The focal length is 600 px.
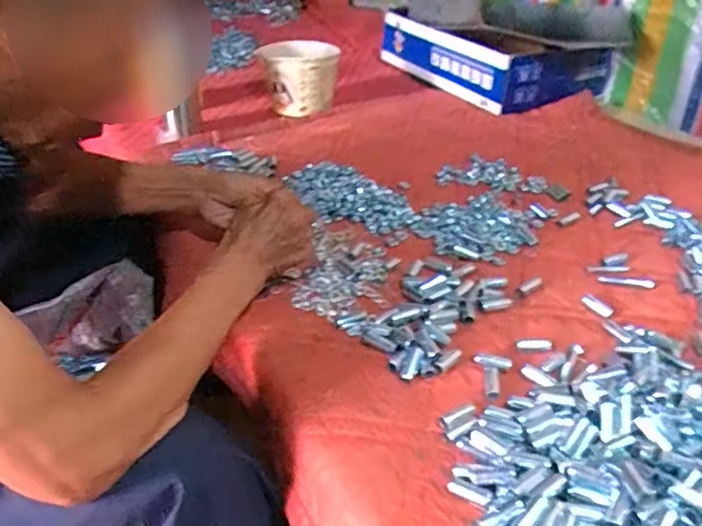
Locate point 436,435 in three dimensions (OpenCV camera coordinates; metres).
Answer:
(0.076, 0.154, 0.537)

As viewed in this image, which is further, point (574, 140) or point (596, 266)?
point (574, 140)

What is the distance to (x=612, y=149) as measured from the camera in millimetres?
1046

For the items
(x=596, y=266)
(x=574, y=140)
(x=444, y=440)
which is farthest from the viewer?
(x=574, y=140)

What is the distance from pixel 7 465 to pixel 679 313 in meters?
0.676

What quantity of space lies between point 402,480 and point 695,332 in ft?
1.256

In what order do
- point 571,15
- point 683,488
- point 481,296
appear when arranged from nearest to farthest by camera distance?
point 683,488 → point 481,296 → point 571,15

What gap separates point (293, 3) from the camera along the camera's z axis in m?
1.920

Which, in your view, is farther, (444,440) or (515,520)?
(444,440)

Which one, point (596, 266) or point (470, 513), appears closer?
point (470, 513)

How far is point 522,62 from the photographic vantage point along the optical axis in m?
1.107

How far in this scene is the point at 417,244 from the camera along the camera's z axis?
0.790 meters

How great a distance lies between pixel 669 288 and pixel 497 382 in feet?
0.933

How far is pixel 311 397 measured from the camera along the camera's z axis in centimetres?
56.3

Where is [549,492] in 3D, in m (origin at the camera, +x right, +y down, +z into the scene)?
(0.153, 0.176, 0.464)

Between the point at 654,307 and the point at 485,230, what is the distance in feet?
0.733

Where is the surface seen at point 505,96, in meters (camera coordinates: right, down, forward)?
(0.291, -0.315, 1.136)

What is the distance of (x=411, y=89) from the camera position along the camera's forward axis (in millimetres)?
1258

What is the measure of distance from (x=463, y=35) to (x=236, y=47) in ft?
2.126

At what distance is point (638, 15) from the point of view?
1.155m

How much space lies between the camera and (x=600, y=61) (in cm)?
120.9

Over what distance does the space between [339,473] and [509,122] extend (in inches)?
33.21

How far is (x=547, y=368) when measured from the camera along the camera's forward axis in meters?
0.608
